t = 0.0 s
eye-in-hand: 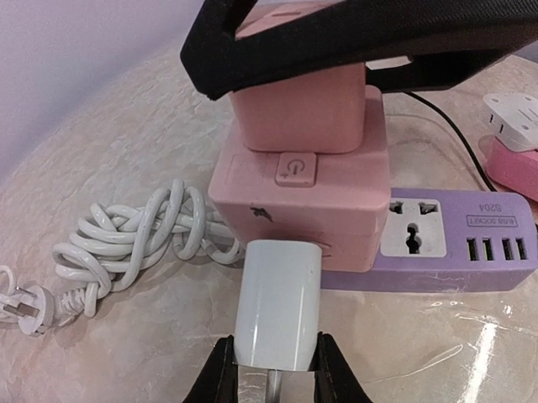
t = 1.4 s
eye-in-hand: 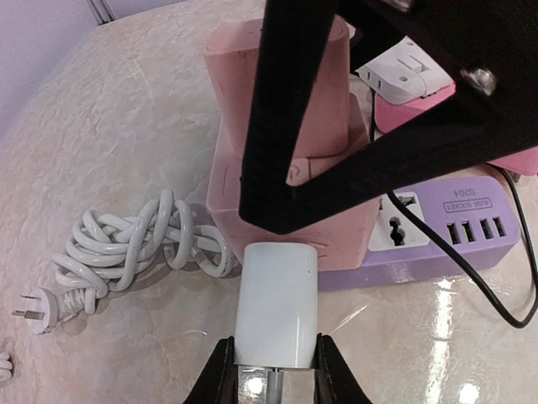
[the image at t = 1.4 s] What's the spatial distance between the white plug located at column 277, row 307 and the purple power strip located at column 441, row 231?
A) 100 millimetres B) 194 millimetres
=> A
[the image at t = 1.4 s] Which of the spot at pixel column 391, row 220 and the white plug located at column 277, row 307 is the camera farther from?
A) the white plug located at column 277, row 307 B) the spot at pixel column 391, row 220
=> B
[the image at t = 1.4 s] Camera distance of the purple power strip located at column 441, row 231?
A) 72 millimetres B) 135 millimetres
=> B
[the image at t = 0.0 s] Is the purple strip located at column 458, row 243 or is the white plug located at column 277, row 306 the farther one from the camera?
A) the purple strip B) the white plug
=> A
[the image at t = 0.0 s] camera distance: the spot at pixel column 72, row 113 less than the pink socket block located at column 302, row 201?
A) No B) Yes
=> A
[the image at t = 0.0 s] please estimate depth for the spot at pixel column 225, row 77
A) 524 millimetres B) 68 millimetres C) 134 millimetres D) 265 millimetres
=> B
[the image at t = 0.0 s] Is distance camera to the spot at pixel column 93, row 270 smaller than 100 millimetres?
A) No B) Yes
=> A
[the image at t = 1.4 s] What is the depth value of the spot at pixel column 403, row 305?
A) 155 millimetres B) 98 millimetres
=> A
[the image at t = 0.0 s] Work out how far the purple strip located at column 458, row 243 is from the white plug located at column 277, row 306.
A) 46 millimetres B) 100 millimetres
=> B
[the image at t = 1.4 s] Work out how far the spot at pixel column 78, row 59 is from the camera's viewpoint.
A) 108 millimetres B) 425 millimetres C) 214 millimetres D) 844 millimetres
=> B
